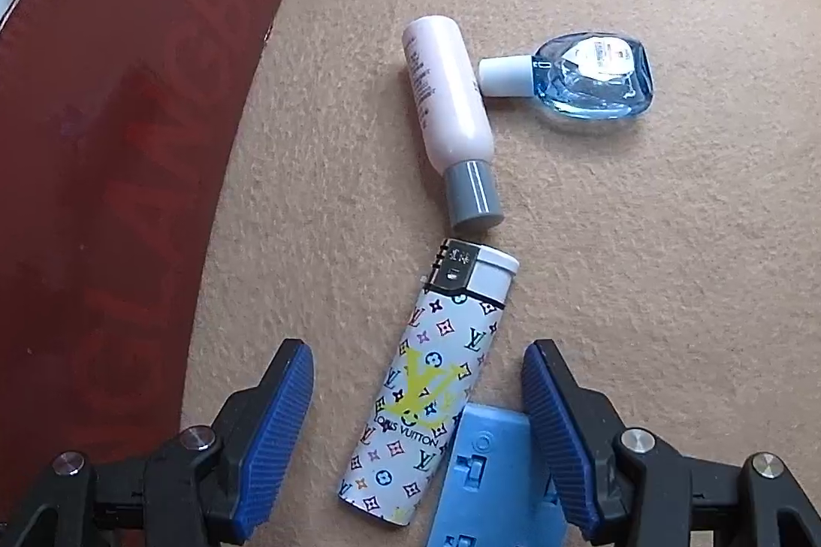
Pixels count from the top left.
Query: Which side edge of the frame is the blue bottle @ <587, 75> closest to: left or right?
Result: right
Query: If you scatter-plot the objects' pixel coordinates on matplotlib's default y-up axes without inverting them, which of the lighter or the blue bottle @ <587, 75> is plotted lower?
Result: the blue bottle
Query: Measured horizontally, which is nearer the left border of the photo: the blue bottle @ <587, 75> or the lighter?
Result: the lighter
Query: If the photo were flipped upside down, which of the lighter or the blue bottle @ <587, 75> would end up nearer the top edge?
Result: the lighter
